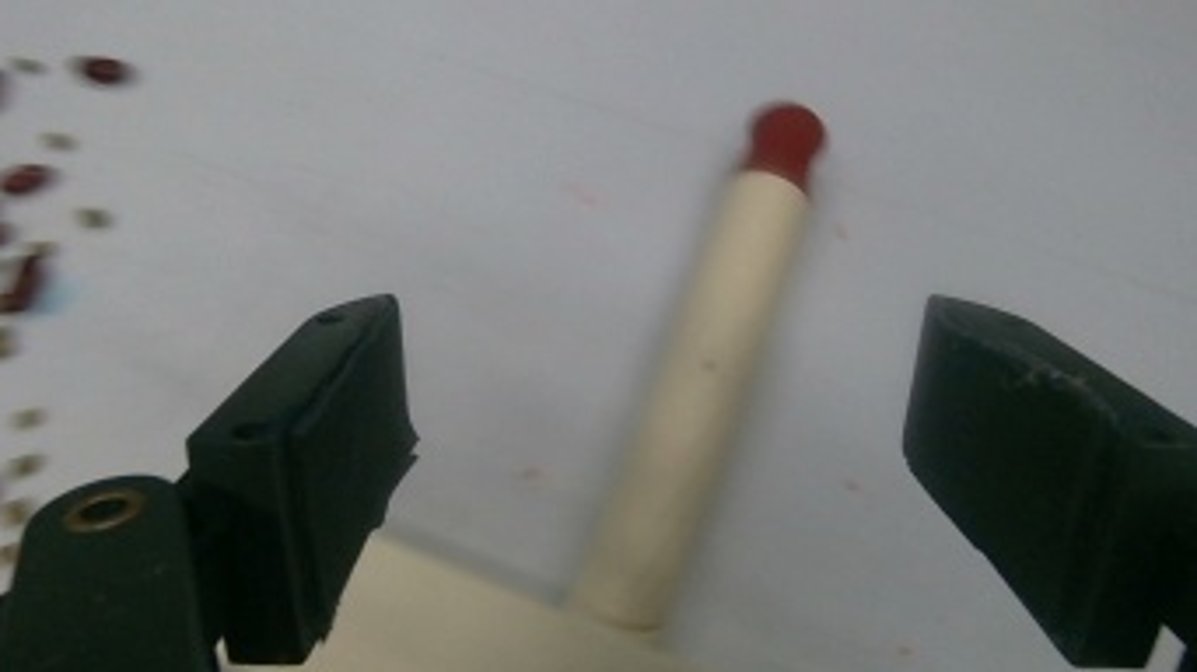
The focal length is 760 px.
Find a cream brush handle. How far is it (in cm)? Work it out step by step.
Position in the image: (698, 390)
Edge pixels: (664, 349), (749, 381)
Apparent size = √((749 − 664)² + (381 − 349)²) = 91 px
Physical size ≈ 2.2 cm
Depth = focal length × physical size ÷ apparent size = 760 × 2.2 ÷ 91 = 18.4 cm
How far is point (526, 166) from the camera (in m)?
0.22
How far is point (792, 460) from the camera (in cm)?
17.9
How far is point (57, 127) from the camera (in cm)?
21.9
